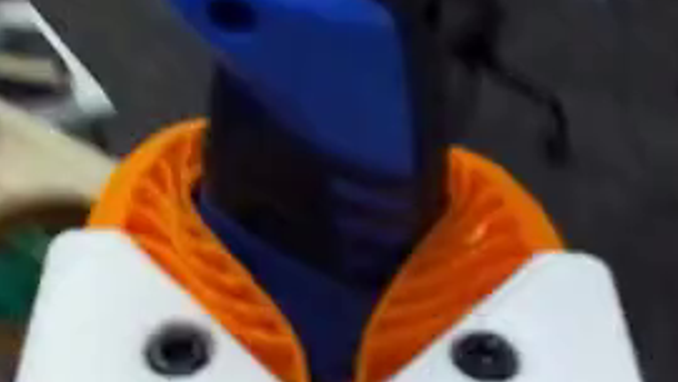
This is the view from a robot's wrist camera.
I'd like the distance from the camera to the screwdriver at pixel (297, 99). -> 0.15 m
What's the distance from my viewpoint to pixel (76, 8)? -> 2.90 m
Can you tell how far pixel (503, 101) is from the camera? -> 2.56 m
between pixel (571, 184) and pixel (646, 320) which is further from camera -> pixel (571, 184)
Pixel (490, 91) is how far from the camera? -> 2.60 m
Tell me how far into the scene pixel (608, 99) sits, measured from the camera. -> 2.56 m
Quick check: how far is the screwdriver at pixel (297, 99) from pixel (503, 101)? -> 2.46 m
